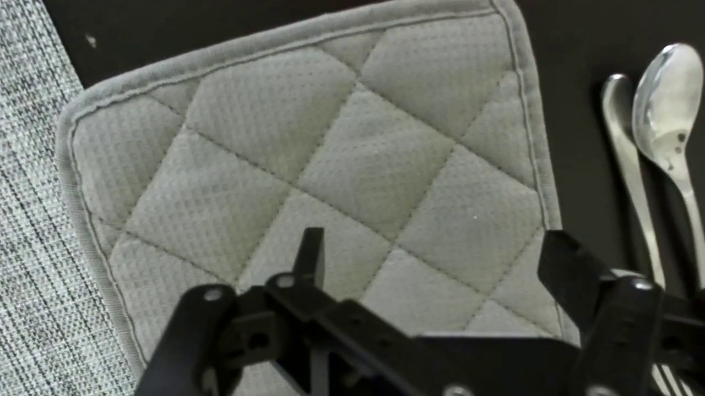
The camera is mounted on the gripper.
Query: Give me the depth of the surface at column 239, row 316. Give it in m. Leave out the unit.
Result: 0.108
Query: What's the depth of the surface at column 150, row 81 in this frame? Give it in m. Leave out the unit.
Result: 0.169
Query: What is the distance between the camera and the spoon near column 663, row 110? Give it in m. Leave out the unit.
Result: 0.176
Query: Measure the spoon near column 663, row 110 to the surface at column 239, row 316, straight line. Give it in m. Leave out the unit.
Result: 0.192
